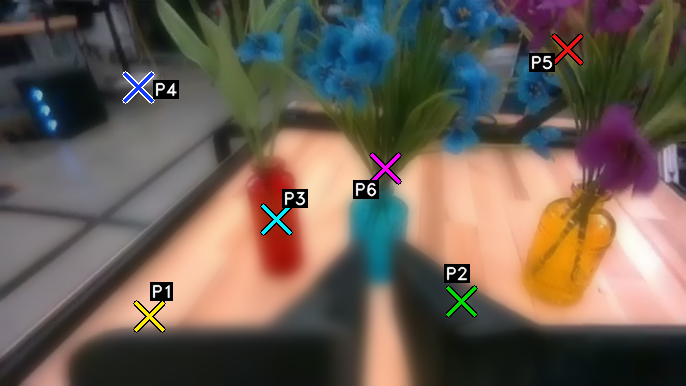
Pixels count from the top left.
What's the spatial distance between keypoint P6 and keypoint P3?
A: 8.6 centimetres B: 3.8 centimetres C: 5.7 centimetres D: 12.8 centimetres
D
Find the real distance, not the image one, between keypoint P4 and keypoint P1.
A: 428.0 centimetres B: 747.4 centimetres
A
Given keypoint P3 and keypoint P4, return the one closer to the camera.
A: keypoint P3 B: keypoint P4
A
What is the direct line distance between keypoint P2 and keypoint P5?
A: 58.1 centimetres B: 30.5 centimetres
B
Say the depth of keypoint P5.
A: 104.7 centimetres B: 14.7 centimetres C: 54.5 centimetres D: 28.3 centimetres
D
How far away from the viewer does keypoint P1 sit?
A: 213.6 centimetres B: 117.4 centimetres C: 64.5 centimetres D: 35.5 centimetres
D
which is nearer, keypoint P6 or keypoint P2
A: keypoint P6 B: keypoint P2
B
